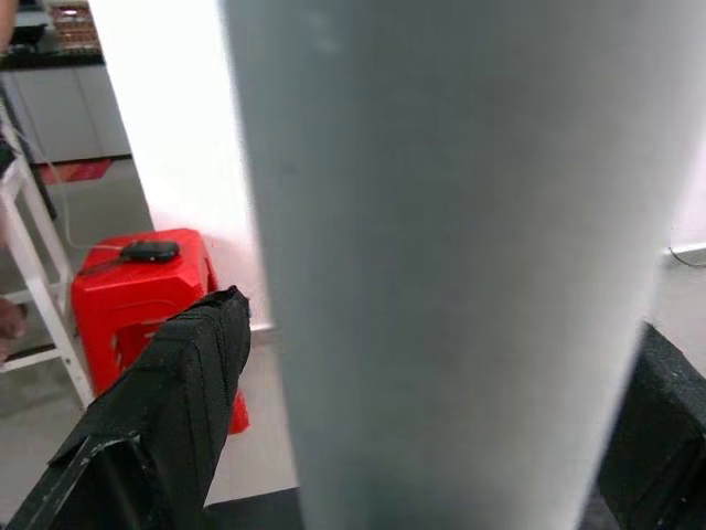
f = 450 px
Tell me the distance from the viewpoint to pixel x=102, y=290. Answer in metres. 0.918m
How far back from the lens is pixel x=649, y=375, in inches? 2.7in
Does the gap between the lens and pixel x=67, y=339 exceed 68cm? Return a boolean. true
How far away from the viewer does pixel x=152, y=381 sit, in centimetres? 6.7cm
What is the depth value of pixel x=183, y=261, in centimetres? 101.0cm
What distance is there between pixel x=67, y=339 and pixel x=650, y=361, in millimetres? 1276mm
